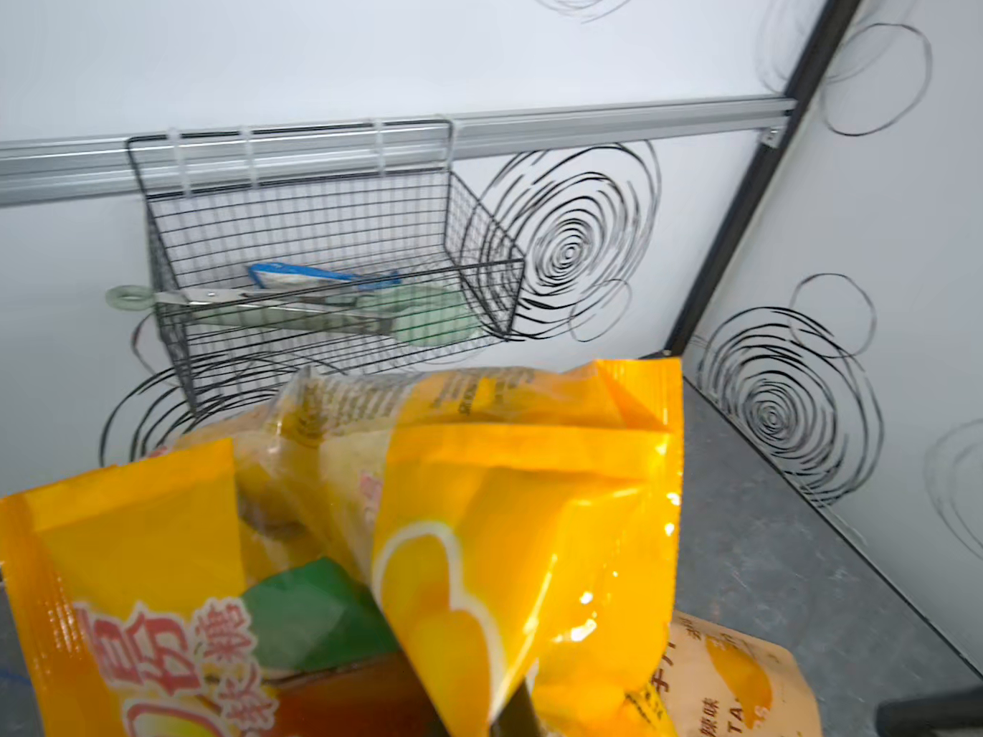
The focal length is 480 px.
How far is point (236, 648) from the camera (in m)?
0.089
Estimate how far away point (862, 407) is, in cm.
69.0
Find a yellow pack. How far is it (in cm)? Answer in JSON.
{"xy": [467, 500], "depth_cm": 7.8}
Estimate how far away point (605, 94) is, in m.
0.538
